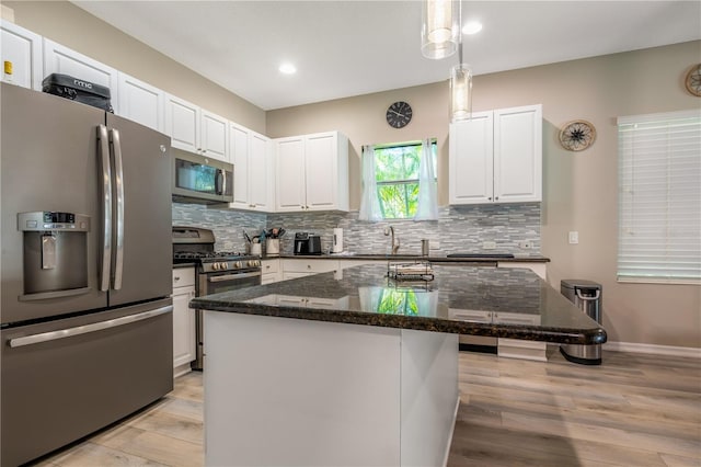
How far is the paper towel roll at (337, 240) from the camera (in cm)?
426.6
